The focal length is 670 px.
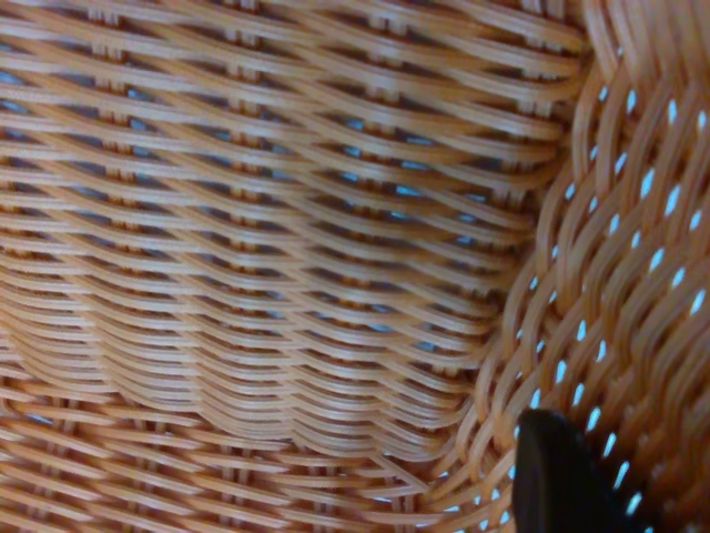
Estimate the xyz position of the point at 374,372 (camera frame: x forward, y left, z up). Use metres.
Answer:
(0.172, -0.006, -0.026)

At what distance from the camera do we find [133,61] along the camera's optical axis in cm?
13.9

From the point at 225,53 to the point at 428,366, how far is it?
0.088 m

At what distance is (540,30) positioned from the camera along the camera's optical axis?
0.406 ft

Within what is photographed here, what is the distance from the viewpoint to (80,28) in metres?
0.136

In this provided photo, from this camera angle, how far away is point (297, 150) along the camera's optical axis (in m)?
0.143

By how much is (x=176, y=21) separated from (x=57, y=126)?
3.9 cm

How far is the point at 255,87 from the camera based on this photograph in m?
0.138

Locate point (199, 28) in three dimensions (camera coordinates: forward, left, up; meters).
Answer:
(0.132, 0.029, 0.048)

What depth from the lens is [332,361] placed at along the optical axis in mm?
172

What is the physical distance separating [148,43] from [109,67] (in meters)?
0.011

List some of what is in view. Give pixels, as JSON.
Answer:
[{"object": "inner orange weave", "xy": [279, 245]}]

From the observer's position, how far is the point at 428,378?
17.2cm

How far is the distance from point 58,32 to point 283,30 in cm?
4.7

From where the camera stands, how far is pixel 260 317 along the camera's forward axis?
0.168m
